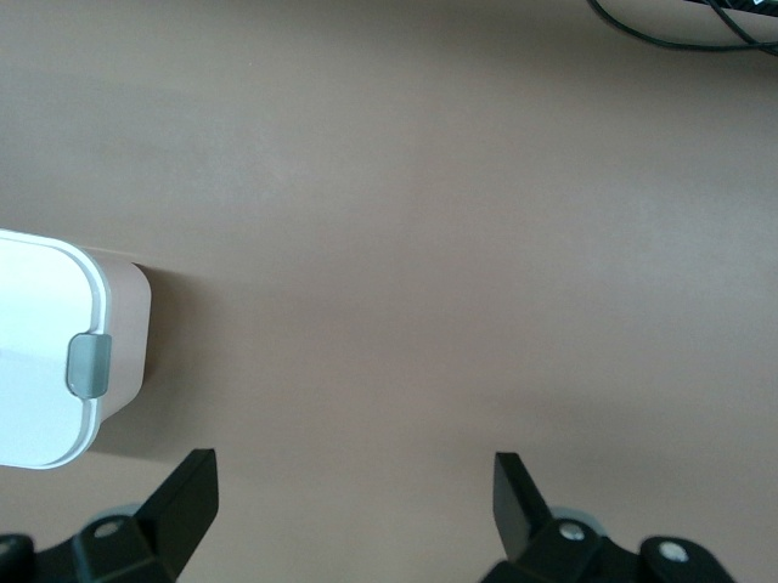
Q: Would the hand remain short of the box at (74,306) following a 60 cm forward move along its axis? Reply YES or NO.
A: NO
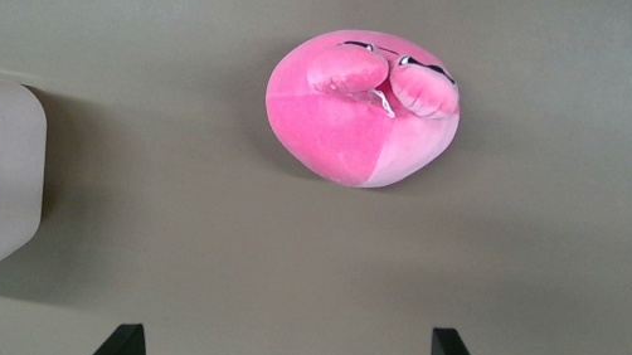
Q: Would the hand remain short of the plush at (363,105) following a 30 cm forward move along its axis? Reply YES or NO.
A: NO
